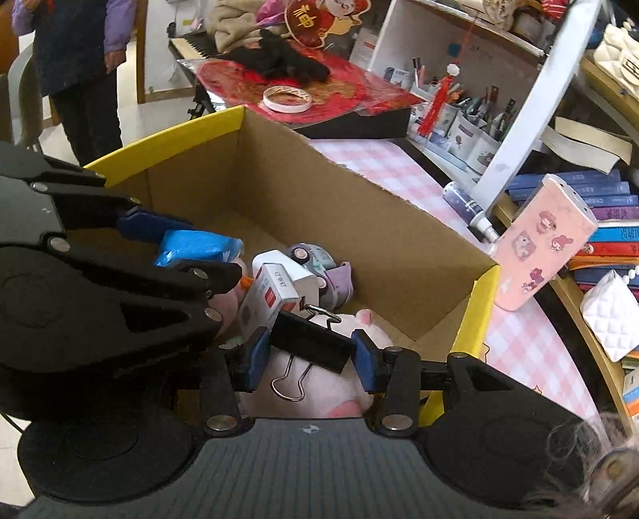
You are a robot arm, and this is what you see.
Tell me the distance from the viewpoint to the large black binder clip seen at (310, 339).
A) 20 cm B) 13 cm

B

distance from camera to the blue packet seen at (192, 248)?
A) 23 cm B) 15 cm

B

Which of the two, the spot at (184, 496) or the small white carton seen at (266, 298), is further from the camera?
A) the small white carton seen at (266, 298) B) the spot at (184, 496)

A

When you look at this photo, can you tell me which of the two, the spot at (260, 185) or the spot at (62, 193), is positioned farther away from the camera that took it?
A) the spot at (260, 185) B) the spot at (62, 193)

A

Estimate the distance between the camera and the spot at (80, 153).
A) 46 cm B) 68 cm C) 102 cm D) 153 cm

C

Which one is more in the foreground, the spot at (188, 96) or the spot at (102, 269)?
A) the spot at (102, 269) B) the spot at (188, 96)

A

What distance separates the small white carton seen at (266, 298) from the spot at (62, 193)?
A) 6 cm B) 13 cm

B

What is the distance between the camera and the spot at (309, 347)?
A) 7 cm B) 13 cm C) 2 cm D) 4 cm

B

